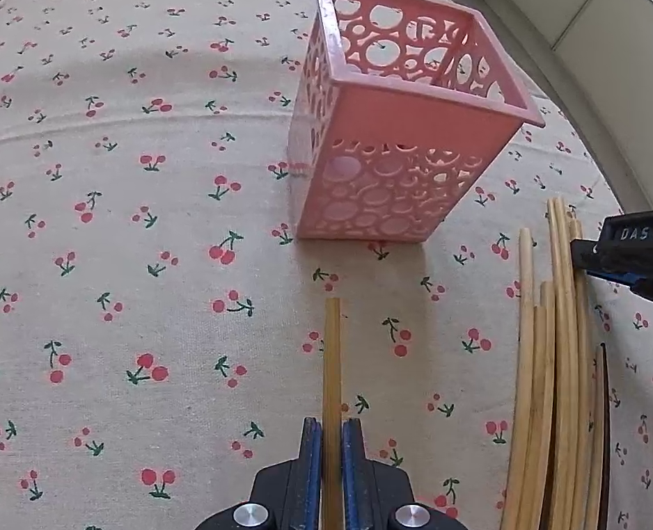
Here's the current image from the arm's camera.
> At what distance from the camera does pixel (496,29) appear?
(A) 2184 mm
(B) 995 mm
B
> At what distance from the camera does pixel (470,218) appear?
(A) 24 mm
(B) 111 mm
(C) 240 mm
(D) 51 mm
C
> At what distance from the camera does pixel (420,486) appear?
(A) 161 mm
(B) 78 mm
A
> At what distance from the camera does pixel (93,225) appear?
(A) 790 mm
(B) 300 mm
(C) 487 mm
(D) 185 mm
D
> At what distance from the camera does pixel (548,210) appear?
(A) 264 mm
(B) 392 mm
A
> At what distance from the camera does pixel (341,269) appear?
(A) 290 mm
(B) 204 mm
(C) 412 mm
B
